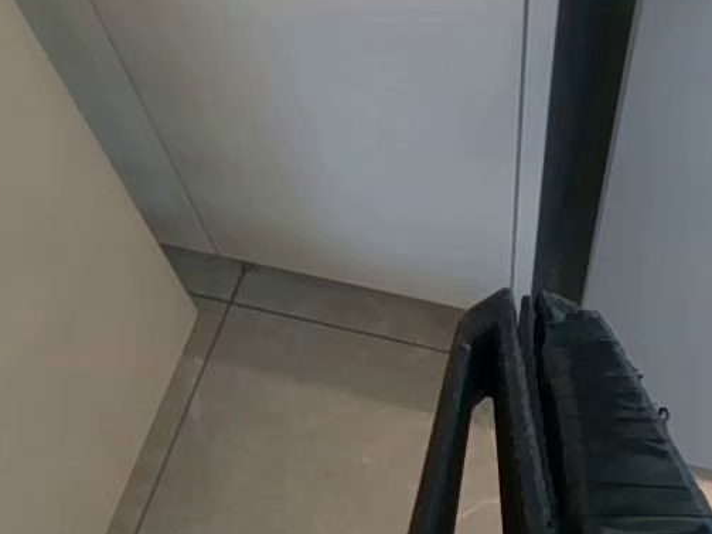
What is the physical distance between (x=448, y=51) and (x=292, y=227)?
1.017 feet

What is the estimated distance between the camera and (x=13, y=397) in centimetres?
66.0

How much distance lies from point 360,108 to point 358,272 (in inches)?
9.89

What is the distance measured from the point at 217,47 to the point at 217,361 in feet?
1.260

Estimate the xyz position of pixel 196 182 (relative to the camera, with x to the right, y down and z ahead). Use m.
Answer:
(-0.140, -0.073, 0.837)

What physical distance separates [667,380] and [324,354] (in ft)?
1.203

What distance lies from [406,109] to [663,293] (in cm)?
21.7

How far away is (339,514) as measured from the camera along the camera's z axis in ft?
2.841

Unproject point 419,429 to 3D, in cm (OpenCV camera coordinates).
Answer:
(6.3, 16.4, 89.8)

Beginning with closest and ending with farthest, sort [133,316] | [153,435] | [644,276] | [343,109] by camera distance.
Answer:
[644,276]
[343,109]
[133,316]
[153,435]

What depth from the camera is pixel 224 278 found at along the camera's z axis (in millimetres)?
982

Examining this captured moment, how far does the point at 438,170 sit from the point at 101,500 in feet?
1.351

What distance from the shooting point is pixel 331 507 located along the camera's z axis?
34.23 inches

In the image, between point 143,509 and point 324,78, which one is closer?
point 324,78

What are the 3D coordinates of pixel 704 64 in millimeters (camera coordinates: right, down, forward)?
(160, -93, 415)

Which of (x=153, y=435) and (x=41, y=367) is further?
(x=153, y=435)

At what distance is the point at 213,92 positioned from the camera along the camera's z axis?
0.705 m

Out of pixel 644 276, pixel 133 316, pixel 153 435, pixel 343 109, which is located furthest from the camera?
pixel 153 435

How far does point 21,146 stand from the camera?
0.619m

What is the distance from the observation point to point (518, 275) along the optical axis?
77.9cm

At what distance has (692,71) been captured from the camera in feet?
1.386

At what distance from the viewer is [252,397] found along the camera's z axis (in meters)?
0.928

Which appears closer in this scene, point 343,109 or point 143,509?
point 343,109
